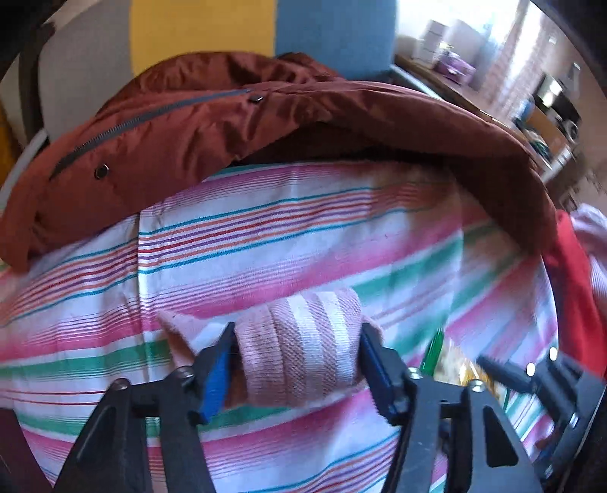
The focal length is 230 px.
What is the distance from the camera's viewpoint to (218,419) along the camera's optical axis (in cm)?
9.9

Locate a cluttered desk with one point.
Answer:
(455, 83)

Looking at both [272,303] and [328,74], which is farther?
[328,74]

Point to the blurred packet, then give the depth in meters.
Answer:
(455, 364), 0.118 meters

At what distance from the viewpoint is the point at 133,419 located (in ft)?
0.162

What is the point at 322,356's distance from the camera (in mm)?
87

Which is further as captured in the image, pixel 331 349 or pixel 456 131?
pixel 456 131

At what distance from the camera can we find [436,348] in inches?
5.01

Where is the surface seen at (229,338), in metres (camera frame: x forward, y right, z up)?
(0.098, -0.031, -0.033)

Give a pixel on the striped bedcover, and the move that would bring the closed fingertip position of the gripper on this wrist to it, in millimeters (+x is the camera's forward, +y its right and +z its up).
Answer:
(265,235), offset (22, -22, 54)

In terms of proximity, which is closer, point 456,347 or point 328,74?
point 456,347

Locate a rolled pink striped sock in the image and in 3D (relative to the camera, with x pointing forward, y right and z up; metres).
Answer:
(299,357), at (0.086, 0.000, -0.036)

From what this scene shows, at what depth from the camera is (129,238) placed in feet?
0.445

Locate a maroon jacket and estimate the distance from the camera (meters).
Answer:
(265, 125), 0.145 meters

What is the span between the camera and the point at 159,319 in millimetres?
115

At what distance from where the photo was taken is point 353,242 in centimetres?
15.8

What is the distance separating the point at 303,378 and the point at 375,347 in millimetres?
32

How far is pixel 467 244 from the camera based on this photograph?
0.178 metres

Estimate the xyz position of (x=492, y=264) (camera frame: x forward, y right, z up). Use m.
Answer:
(0.175, 0.195, 0.000)

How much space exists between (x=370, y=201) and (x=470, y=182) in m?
0.148

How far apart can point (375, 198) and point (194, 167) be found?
0.469 ft

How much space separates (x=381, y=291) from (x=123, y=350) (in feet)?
0.559
